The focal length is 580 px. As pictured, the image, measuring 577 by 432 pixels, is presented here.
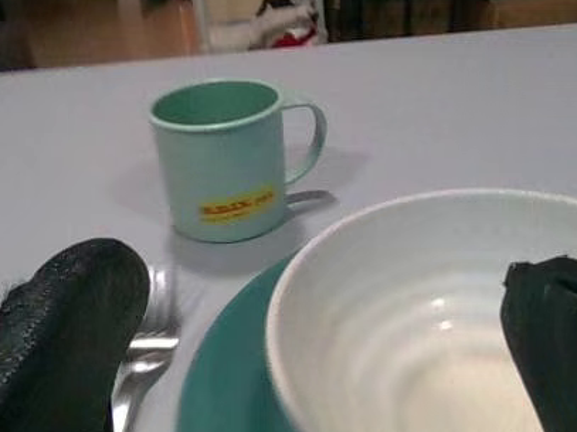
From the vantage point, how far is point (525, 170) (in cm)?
41.0

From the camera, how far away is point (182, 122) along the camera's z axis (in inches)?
14.53

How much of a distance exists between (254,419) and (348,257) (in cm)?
7.0

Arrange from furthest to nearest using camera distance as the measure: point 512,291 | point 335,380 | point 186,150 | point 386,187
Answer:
point 386,187
point 186,150
point 335,380
point 512,291

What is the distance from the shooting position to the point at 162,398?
0.25 metres

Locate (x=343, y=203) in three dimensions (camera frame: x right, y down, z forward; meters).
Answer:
(0.036, -0.008, 0.388)

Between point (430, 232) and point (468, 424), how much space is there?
0.246 feet

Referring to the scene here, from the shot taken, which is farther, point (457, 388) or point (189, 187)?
point (189, 187)

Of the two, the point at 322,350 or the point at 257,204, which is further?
the point at 257,204

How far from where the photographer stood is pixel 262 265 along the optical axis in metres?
0.34

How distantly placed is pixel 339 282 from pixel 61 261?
5.81 inches

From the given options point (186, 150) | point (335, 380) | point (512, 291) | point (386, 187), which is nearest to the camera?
point (512, 291)

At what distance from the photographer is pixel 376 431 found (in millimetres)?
192

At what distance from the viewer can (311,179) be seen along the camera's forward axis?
418mm

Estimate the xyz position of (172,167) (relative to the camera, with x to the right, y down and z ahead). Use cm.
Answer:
(-6.5, -2.7, 32.5)

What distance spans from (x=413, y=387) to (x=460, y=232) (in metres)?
0.07

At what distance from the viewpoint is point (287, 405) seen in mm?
155

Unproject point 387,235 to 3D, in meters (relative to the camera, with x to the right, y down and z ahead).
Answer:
(0.040, 0.008, 0.235)

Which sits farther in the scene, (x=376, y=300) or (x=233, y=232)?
(x=233, y=232)

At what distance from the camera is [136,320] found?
96 millimetres

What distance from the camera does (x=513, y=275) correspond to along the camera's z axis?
0.10 m

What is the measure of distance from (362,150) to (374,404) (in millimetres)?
278

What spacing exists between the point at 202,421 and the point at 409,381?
7.6cm
